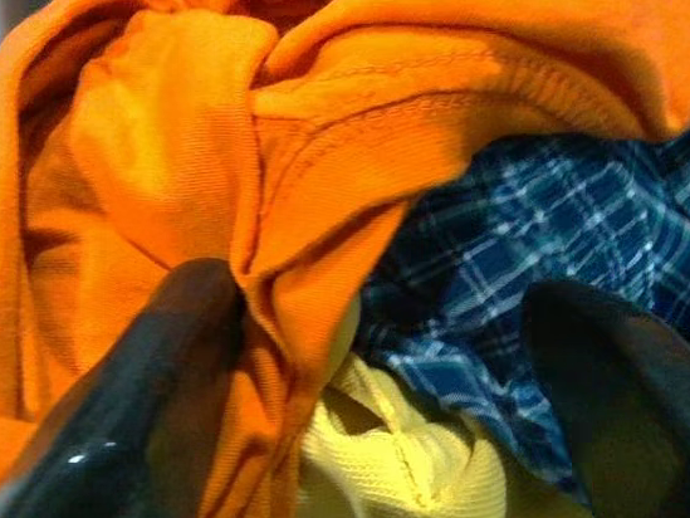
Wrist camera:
### Does the spot at (568,133) appear deeper in the image than the spot at (388,147)? Return a boolean.
true

### Is the spot at (654,420) nearer the camera than the spot at (321,387) is? Return a boolean.
true

### Estimate how far from the lens the yellow cloth seen at (432,482) is. In m, please. Answer in a sentence.
The camera is 0.093 meters from the yellow cloth seen at (432,482).

### Depth estimate for the spot at (478,3), please. In m, please. Answer in a sentence.
It's roughly 0.081 meters from the lens.

### distance the spot at (388,147) and the yellow cloth seen at (432,482)
In m, please. Tell me briefly.
roughly 0.061 meters

### Quick one: depth of the spot at (321,71) in m? Tell me briefly.
Around 0.087 meters.

### Depth estimate for the spot at (647,98), please. In m, please. Tell me briefly.
Roughly 0.091 meters.

